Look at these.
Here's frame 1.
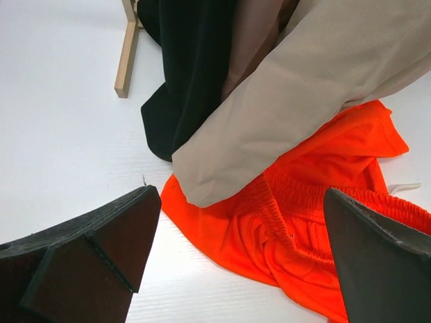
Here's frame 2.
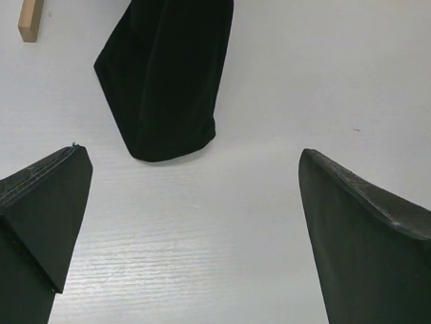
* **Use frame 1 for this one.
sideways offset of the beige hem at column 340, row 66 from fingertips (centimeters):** 5.5 right
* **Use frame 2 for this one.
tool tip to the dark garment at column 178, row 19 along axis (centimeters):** 12.3
